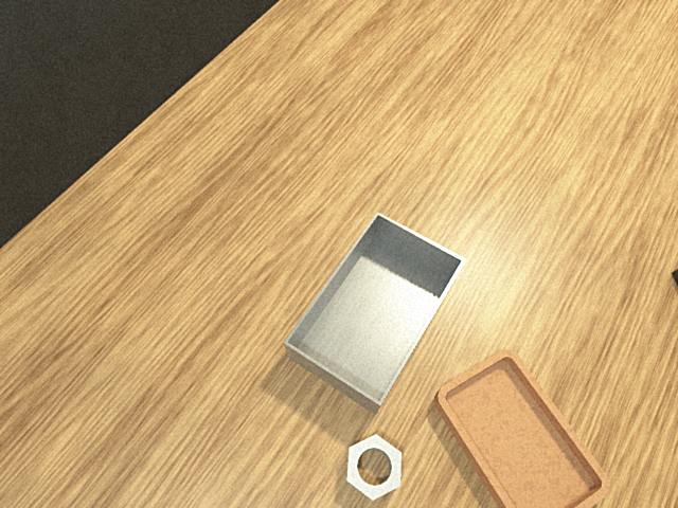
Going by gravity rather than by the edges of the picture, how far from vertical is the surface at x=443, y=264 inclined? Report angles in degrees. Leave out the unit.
0

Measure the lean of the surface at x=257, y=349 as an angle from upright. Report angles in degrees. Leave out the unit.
90

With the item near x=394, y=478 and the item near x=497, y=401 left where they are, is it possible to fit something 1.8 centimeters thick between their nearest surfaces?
Yes.

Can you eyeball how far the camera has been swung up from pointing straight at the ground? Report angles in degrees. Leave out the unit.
27

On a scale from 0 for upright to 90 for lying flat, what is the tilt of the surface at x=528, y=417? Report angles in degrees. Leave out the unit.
90

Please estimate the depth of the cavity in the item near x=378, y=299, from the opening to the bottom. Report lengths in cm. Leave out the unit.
2.7

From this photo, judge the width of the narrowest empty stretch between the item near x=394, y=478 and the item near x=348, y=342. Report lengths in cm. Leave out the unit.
1.1

